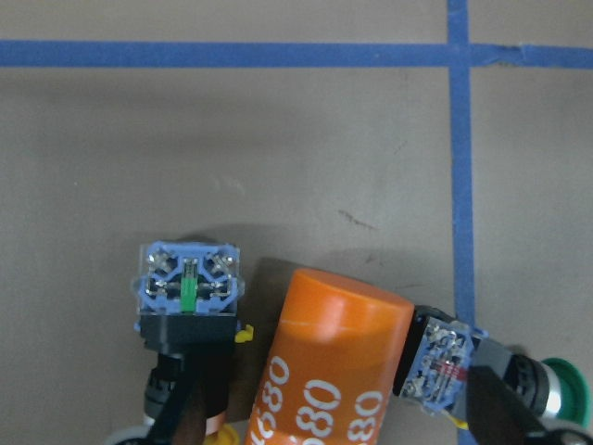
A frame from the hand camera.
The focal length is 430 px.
The distance between the camera and the orange cylinder comes out to five inches.
